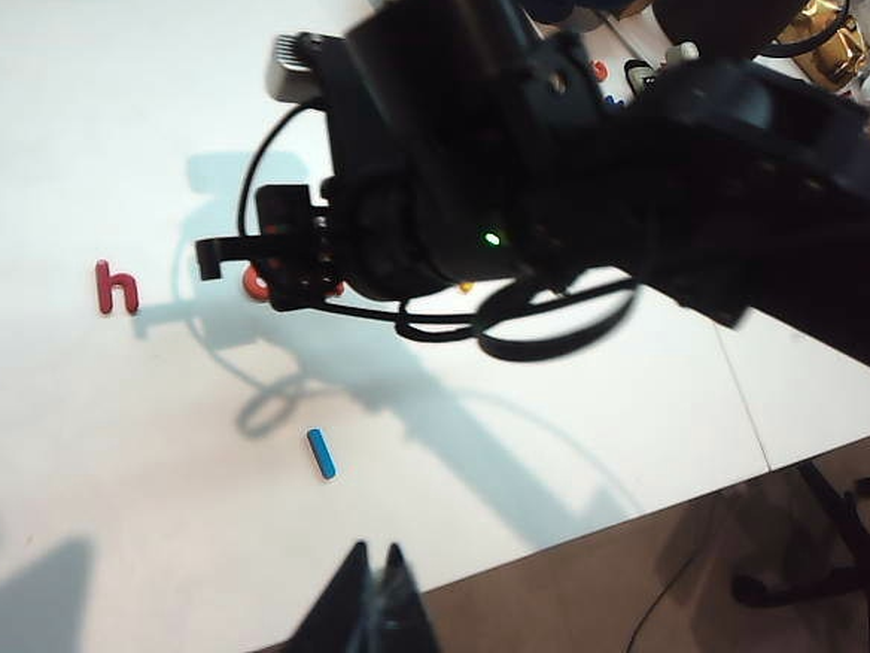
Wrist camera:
Would the blue bar at (315, 436) remain out ahead of the end effector after it moves 20 inches forward? (Y/N)
Answer:
N.
Do you need to move left to be aligned with the blue bar at (315, 436)? (Y/N)
Answer:
Y.
